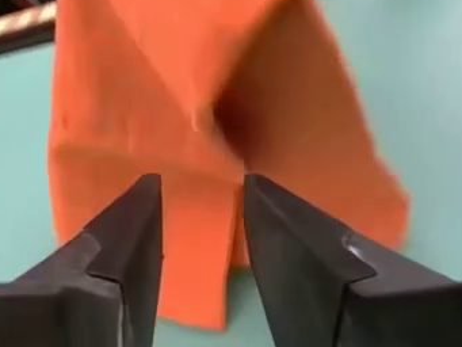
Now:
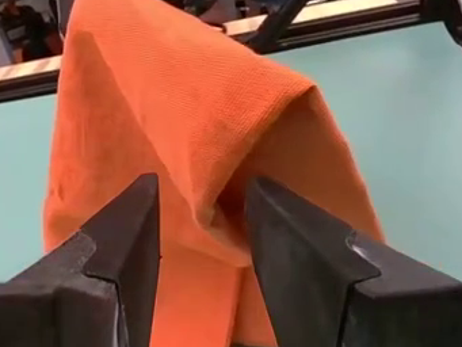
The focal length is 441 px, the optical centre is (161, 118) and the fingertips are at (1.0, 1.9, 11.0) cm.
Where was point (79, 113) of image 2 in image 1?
[79, 41]
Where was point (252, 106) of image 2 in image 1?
[245, 10]
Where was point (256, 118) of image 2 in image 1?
[249, 21]
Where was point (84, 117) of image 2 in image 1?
[84, 45]
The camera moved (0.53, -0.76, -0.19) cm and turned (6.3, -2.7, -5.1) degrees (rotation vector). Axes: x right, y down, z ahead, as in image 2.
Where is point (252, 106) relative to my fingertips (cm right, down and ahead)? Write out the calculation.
Match in image 1: (245, 10)
Lens distortion: small
Without the rotation = (245, 10) rotated by (-6.3, 2.7, 5.1) degrees = (272, 68)
Disparity in y = 68 - 106 = -38 px
Pixels from centre = 68 - 118 = -50 px
Depth = (focal length × move down - pixels from centre × move ahead) / disparity = (441 × (-0.76) - (-50) × (-0.19)) / (-38) = (-335.16 - 9.5) / (-38) = -344.66 / (-38) = 9.1 cm
Right of the camera = (x - centre x) × depth / focal length = (252 - 161) × 9.1 / 441 = 1.9 cm
Down from the camera = (y - centre y) × depth / focal length = (106 - 118) × 9.1 / 441 = -0.2 cm
From the fingertips = (right, down, depth) - fingertips = (1.9, -0.2, 9.1) - (1.0, 1.9, 11.0) = (0.9, -2.1, -1.9) cm
Between the fingers? no
